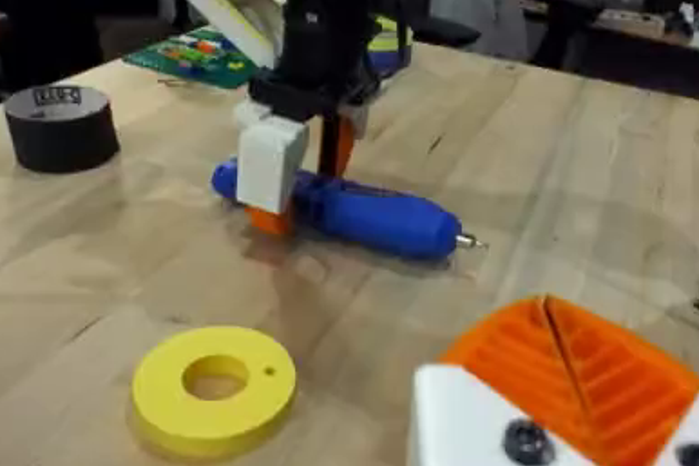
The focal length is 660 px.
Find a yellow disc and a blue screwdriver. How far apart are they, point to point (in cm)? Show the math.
Yellow disc: pixel (194, 428), depth ~ 33.6 cm
Blue screwdriver: pixel (392, 222), depth ~ 48.6 cm
Offset in the image plane ~ 15.7 cm
Depth offset = 48.6 - 33.6 = 15.0 cm
Distance = sqrt(offset in the image plane**2 + depth offset**2) = sqrt(15.7**2 + 15.0**2) = 21.7 cm
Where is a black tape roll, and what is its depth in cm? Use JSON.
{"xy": [60, 126], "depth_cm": 54.6}
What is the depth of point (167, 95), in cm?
72.9
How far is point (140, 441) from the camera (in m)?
0.346
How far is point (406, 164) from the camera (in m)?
0.645
